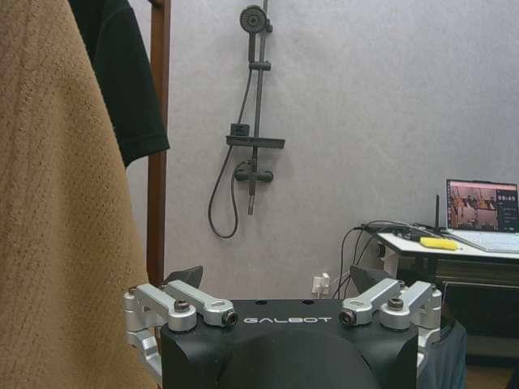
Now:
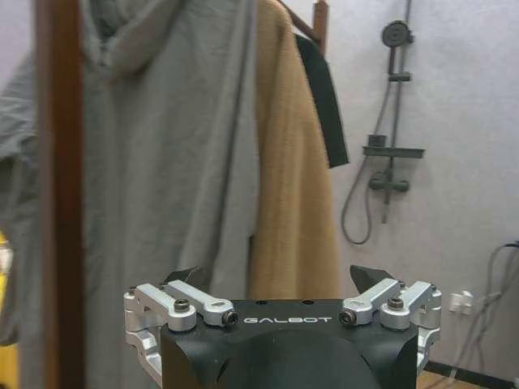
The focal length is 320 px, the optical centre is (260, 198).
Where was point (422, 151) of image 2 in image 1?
[284, 142]
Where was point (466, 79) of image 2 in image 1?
[319, 74]
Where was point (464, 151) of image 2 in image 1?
[319, 143]
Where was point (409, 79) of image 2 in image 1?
[269, 68]
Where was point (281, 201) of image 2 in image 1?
[17, 208]
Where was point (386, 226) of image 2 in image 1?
[252, 217]
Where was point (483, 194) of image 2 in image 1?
[336, 183]
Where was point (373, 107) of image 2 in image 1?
[236, 95]
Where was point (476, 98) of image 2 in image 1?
[327, 93]
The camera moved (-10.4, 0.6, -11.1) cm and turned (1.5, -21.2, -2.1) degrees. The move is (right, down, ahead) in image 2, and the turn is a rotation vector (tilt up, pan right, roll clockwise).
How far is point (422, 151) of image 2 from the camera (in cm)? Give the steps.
Same point in image 1: (284, 142)
Lens distortion: small
Without the rotation = (284, 142) rotated by (-1.5, 21.2, 2.1) degrees = (414, 149)
Disparity in x = 414 - 422 = -8 px, too small to triangulate
Estimated depth ≈ 149.6 cm
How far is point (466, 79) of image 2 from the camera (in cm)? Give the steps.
Same point in image 1: (319, 74)
Lens distortion: small
Without the rotation = (319, 74) rotated by (-1.5, 21.2, 2.1) degrees = (461, 70)
Disparity in y = 70 - 79 = -9 px, too small to triangulate
Estimated depth ≈ 148.4 cm
